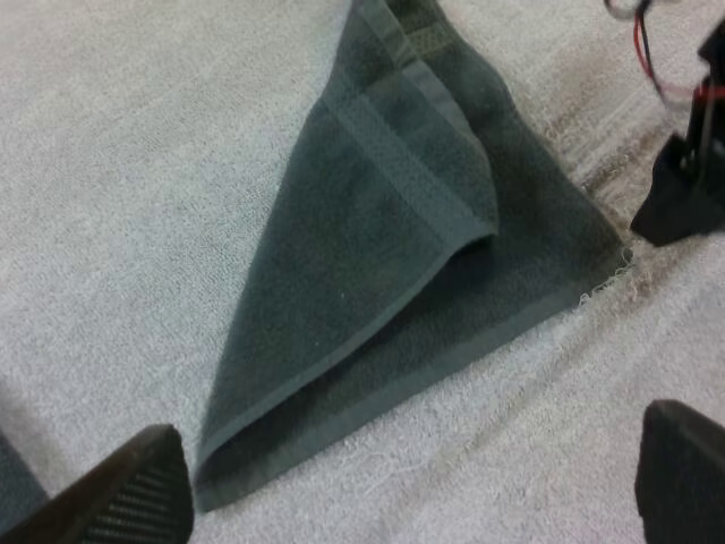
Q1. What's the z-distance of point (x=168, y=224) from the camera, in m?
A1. 0.406 m

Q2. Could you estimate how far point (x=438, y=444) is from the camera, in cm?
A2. 35.5 cm

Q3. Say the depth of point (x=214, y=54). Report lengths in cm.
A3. 46.5 cm

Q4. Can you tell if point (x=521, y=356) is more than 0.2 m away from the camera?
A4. yes

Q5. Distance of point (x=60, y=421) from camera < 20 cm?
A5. no

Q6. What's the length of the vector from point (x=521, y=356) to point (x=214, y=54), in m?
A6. 0.283 m

